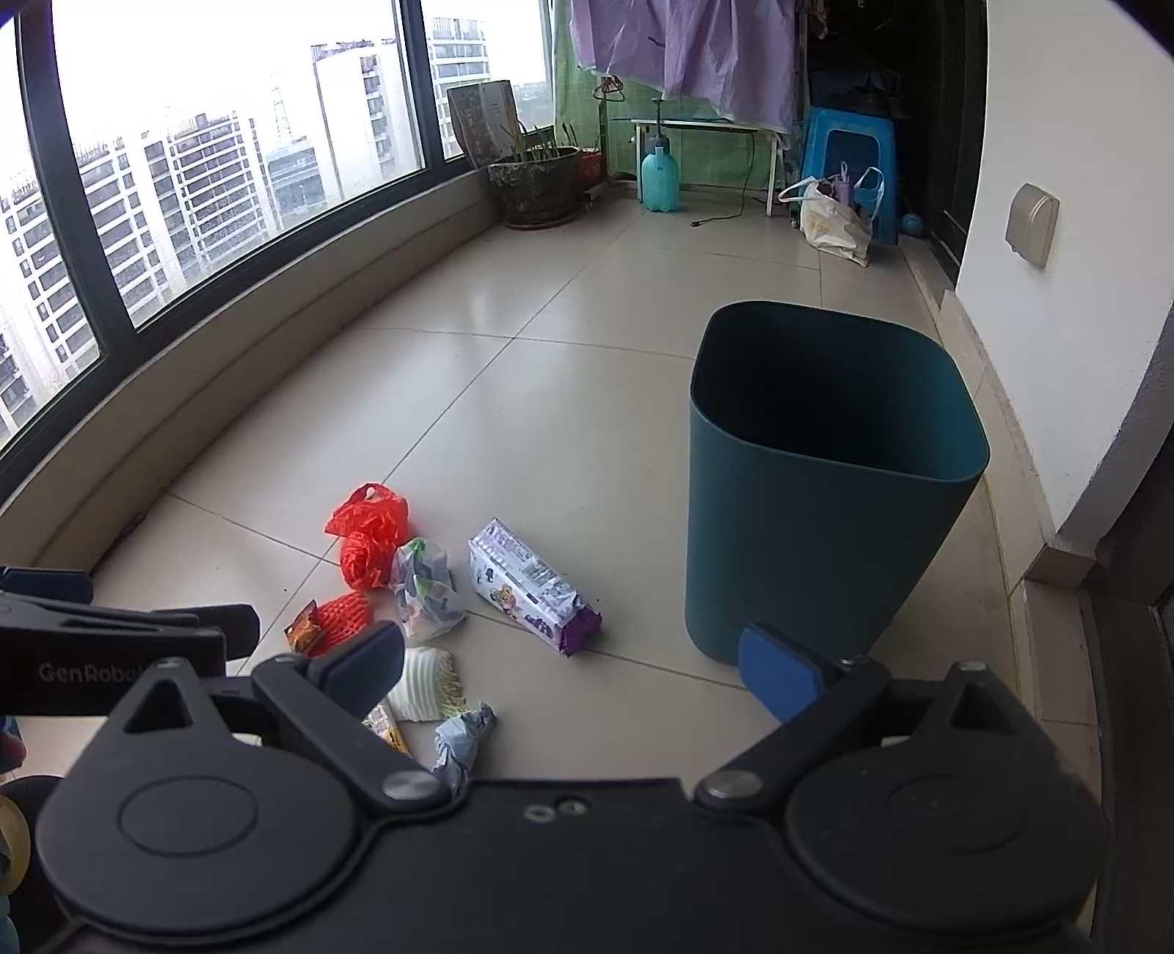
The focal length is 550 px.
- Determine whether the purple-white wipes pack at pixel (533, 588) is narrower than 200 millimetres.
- yes
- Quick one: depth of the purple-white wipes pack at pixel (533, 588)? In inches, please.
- 22.1 inches
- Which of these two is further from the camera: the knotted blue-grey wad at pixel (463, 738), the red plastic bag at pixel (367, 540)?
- the red plastic bag
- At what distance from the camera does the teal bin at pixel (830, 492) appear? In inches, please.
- 12.5 inches
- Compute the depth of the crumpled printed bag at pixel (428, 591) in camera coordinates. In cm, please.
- 57.3 centimetres
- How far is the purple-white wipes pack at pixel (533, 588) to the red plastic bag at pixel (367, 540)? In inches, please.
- 8.6 inches
